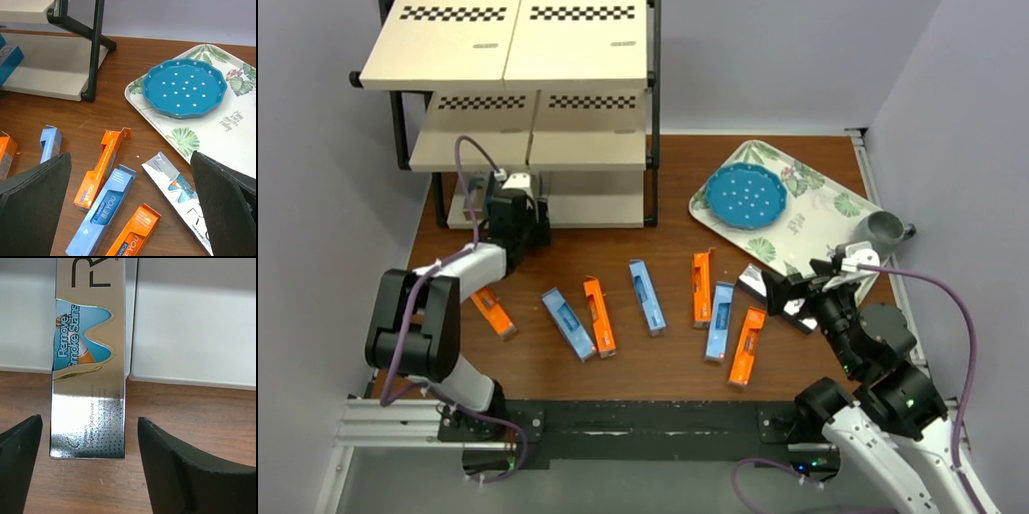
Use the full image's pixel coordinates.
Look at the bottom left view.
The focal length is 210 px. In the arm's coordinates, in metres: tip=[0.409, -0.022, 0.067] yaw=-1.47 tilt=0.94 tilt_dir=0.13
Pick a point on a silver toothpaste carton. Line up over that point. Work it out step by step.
Silver toothpaste carton: pixel (89, 364)
Going straight down, the gripper lands at: (89, 422)
Gap right in the image ~ 0.002 m
Gap up in the image ~ 0.037 m
Image right, in the arm's axes = (cos(yaw), sin(yaw)) = (cos(-1.47), sin(-1.47)) = (0.101, -0.995)
Image up, in the arm's axes = (-sin(yaw), cos(yaw)) = (0.995, 0.101)
Move = gap right * image right + gap up * image up = 0.002 * (0.101, -0.995) + 0.037 * (0.995, 0.101) = (0.037, 0.002) m
Goal = tip + move = (0.409, -0.022) + (0.037, 0.002) = (0.446, -0.020) m
Length of the move = sqrt(0.037**2 + 0.002**2) = 0.037 m
Lined up before the move (within 0.02 m)? 0.037 >= 0.02, so no
